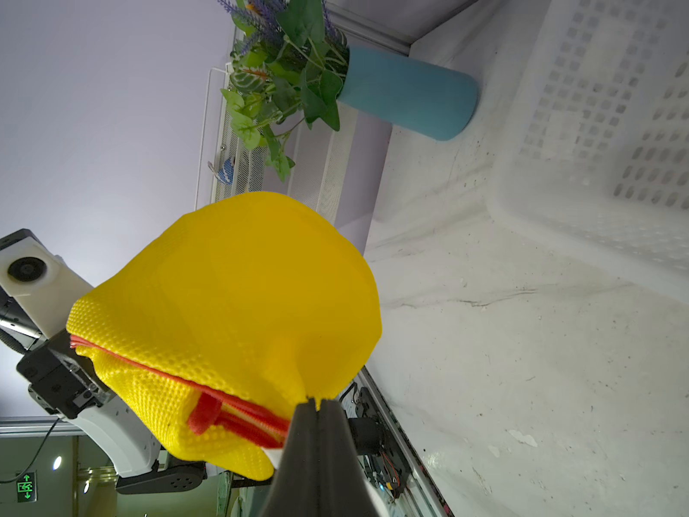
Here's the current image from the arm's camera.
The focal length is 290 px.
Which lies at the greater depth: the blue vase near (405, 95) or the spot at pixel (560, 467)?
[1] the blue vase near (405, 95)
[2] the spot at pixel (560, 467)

[1] the blue vase near (405, 95)

